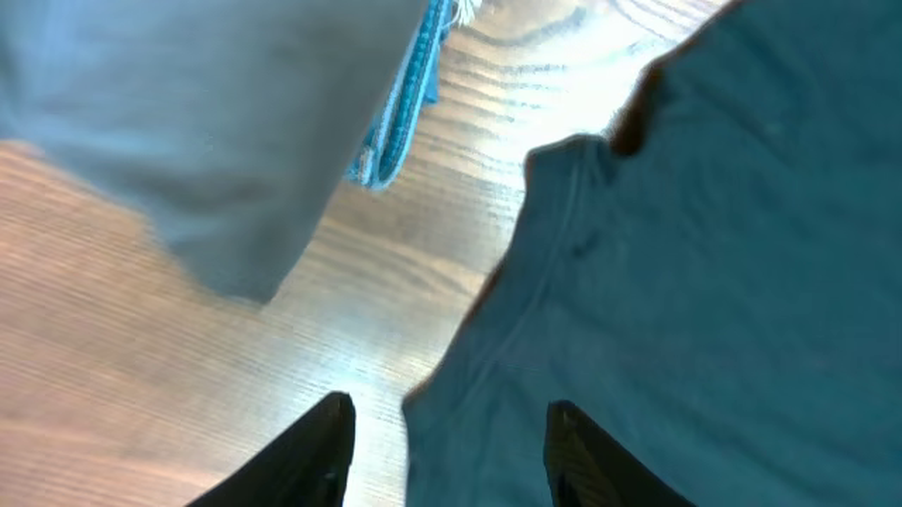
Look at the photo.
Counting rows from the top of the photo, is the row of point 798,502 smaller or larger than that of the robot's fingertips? Larger
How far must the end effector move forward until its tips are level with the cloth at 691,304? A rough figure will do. 12 cm
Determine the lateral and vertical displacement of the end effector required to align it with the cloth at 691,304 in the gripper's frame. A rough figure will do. Right by 12 cm and down by 5 cm
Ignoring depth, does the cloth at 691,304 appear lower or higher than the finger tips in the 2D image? Higher
